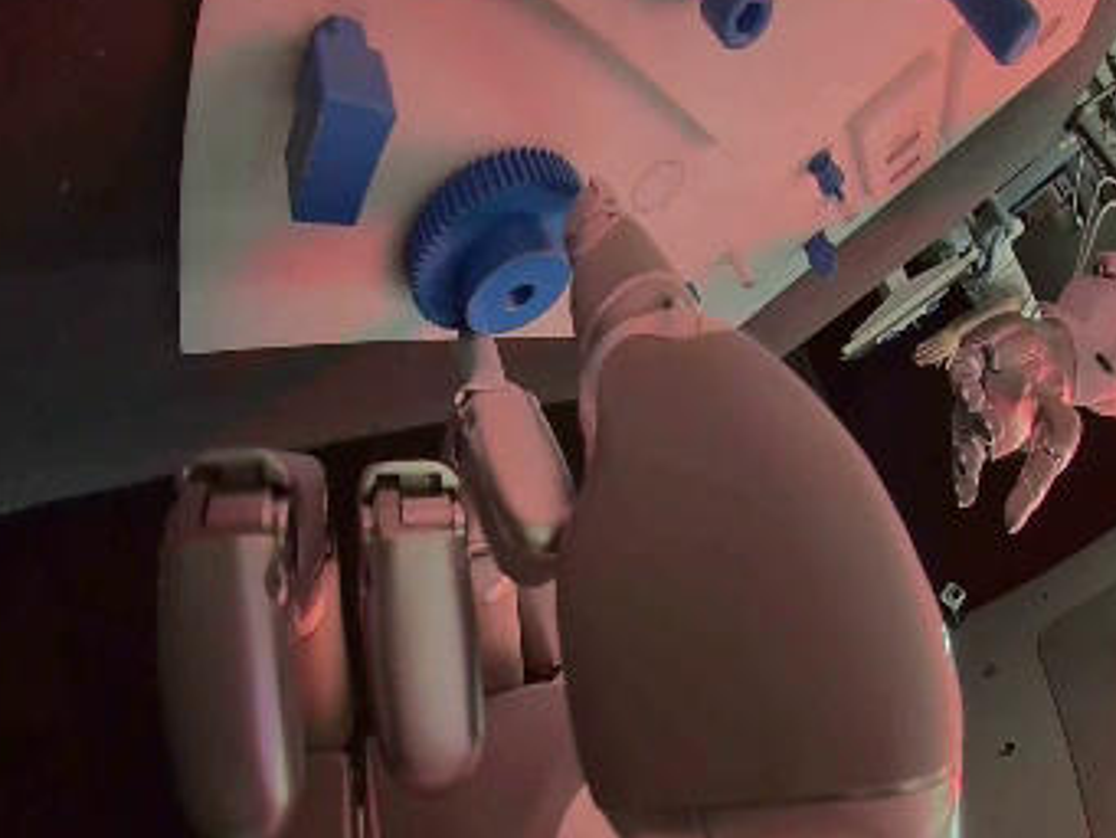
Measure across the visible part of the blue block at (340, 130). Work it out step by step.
True span ≈ 3.0 cm
Opposite edges: (327, 223), (356, 22)
Span in the image = √((356 - 327)² + (223 - 22)²) = 203 px
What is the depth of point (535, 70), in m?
0.092
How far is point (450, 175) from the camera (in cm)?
10.7
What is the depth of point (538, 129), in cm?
10.8
